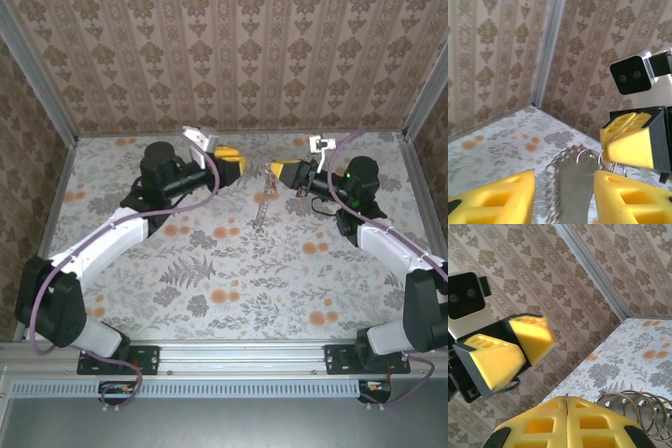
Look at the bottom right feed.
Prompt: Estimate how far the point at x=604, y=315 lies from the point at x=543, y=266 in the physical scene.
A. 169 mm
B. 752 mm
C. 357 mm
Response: C

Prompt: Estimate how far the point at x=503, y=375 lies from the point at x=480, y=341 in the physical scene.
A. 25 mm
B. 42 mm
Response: B

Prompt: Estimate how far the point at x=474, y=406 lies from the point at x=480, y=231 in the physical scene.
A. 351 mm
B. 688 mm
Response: B

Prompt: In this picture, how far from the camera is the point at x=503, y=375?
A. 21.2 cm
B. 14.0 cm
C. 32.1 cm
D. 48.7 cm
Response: B

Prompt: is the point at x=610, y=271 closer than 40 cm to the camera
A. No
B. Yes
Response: A

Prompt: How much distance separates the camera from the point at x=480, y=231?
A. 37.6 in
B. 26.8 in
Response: B

